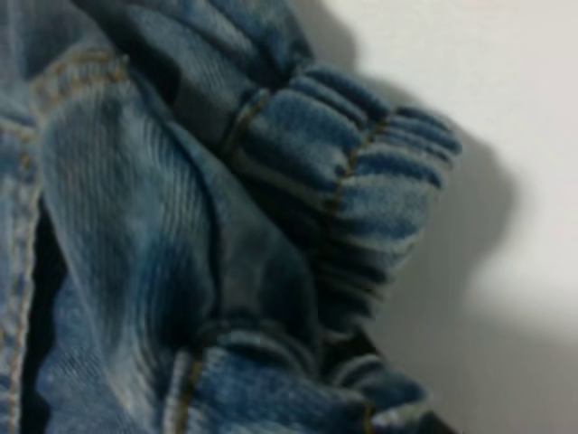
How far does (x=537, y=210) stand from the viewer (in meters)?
0.120

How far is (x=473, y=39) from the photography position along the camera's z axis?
12.2cm

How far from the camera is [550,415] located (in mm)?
91

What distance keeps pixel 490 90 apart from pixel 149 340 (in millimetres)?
88

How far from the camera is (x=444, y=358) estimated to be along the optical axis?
0.128 meters

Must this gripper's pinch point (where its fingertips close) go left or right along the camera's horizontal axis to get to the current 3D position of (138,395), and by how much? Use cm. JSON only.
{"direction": "left", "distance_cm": 2.8}

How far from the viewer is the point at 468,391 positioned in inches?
5.00

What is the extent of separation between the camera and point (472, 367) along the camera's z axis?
0.127 m

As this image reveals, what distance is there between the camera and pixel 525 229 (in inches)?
4.78

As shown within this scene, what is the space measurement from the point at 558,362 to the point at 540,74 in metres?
0.060

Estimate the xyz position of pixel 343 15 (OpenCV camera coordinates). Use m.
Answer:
(0.012, -0.047, 0.129)

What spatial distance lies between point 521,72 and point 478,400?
7.2 cm

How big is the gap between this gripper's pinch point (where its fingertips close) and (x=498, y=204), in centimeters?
5.4

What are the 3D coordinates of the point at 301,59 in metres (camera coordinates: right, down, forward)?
(0.002, -0.037, 0.127)

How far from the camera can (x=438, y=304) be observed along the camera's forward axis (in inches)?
5.02

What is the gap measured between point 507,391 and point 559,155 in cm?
5.1

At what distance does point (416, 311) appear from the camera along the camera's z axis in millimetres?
129

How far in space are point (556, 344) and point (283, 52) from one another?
0.089m

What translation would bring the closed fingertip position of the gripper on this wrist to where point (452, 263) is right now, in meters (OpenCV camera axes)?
(0.034, -0.019, 0.006)

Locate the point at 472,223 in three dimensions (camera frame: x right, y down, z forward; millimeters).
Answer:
(41, 1, 124)

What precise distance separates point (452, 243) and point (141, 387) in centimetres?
7.4
